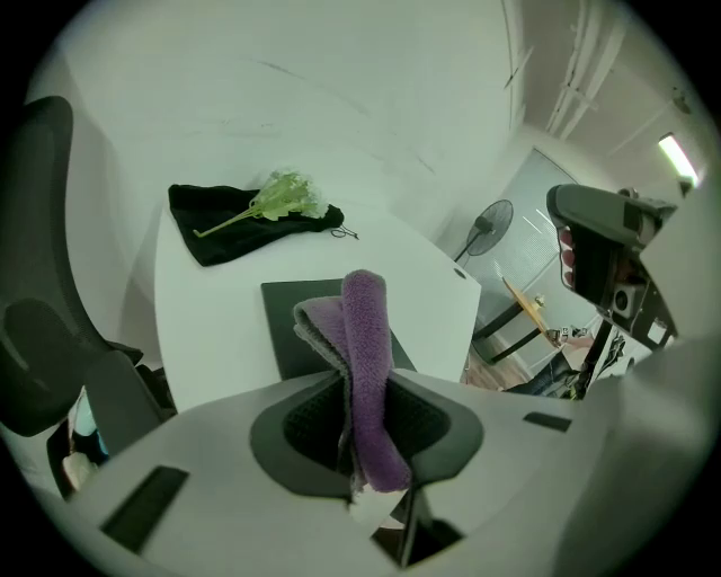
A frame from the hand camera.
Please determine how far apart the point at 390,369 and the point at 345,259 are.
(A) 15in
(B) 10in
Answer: (B) 10in
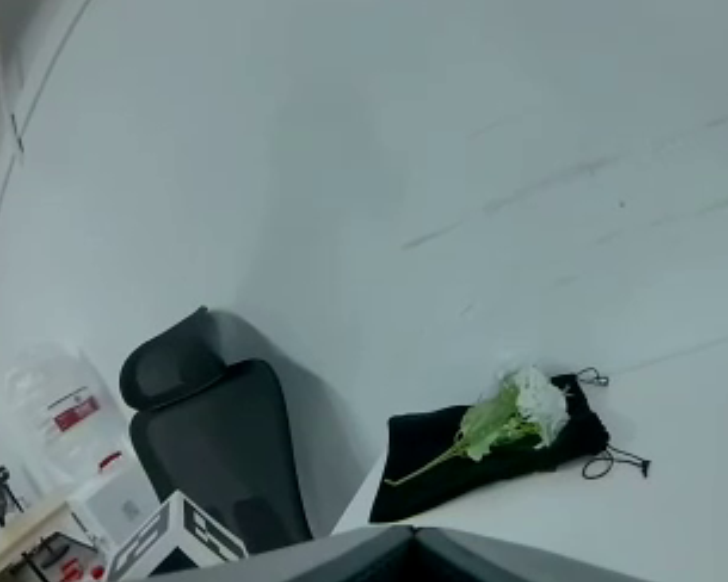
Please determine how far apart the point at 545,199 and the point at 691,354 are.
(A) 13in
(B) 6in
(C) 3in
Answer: (A) 13in
